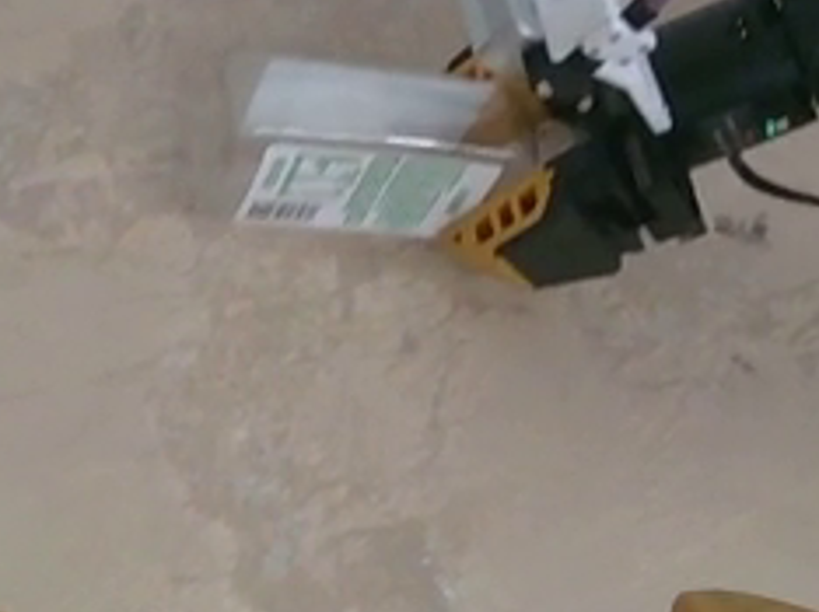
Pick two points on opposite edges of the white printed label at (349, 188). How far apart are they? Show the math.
Real span ≈ 9.0 cm
Edge pixels: (252, 181), (483, 199)
Span in the image = √((483 − 252)² + (199 − 181)²) = 232 px
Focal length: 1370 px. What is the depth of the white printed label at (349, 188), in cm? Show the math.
Distance from the camera = focal length × real span ÷ span in the image = 1370 × 9.0 ÷ 232 = 53.1 cm
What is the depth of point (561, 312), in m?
0.575
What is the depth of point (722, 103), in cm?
49.1
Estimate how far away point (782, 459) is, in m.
0.567
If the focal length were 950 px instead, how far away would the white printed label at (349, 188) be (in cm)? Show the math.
Distance from the camera = focal length × real span ÷ span in the image = 950 × 9.0 ÷ 232 = 36.9 cm
